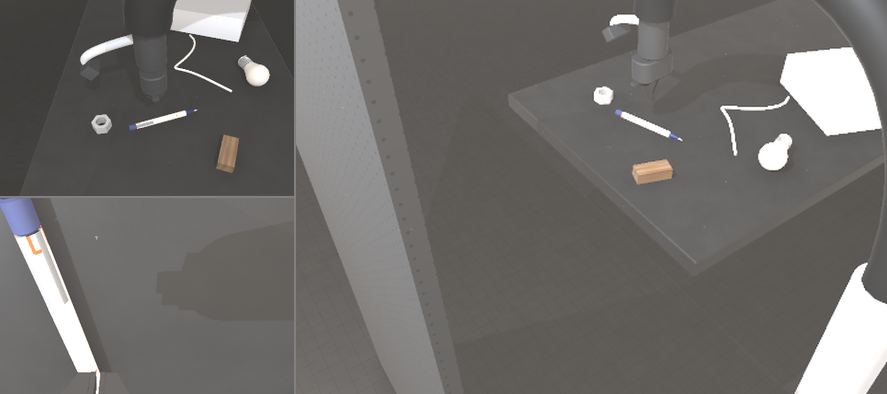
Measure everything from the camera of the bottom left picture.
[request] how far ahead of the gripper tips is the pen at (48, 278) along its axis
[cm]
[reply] approx. 3.2 cm
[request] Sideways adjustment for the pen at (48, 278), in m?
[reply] 0.022 m to the left
